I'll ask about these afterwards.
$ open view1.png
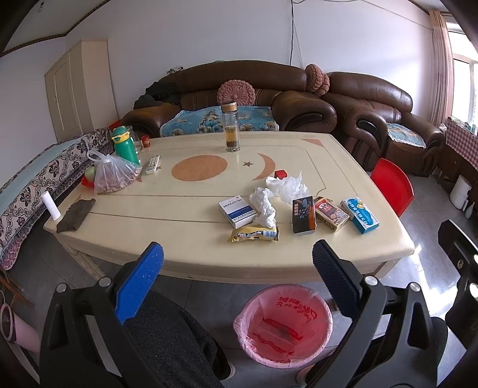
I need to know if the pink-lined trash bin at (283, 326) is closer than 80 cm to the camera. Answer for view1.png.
Yep.
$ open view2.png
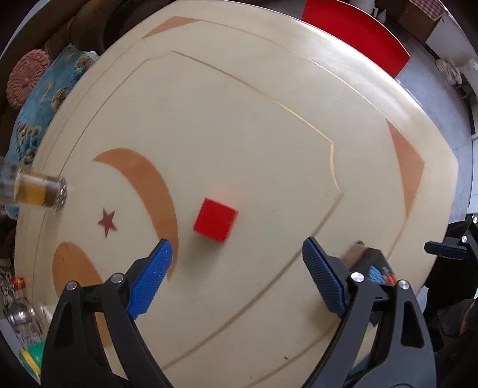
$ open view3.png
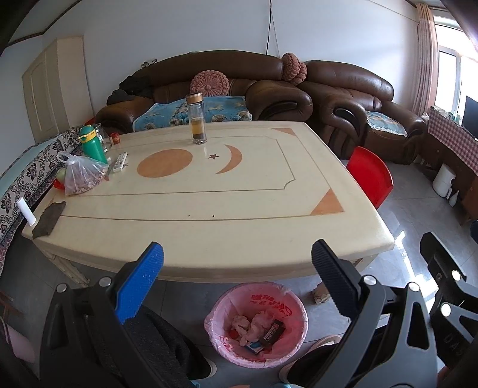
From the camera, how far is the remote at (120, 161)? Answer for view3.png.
60.3 cm.
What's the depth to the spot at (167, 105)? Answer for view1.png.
154.7 cm.
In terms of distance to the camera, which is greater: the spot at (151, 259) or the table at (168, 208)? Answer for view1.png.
The table at (168, 208).
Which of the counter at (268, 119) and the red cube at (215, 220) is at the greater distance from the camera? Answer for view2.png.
The counter.
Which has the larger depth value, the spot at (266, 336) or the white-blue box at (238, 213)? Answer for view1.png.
The spot at (266, 336).
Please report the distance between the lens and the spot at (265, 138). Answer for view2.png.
18.5 cm.
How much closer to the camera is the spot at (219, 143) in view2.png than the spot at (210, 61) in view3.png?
128.2 cm.
